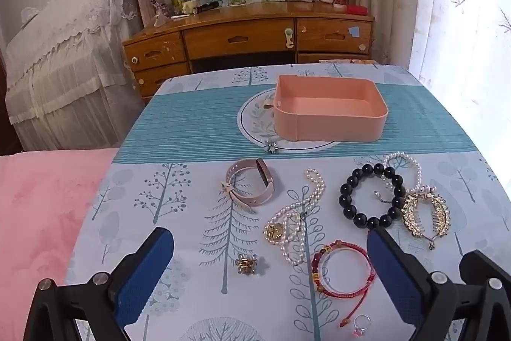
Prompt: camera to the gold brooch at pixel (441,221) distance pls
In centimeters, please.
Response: Approximately 22.2 centimetres.

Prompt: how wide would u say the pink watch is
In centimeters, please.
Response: Approximately 5.6 centimetres.

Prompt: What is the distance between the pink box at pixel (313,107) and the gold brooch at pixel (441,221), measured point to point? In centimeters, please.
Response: Approximately 28.7 centimetres.

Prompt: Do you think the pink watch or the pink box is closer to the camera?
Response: The pink watch.

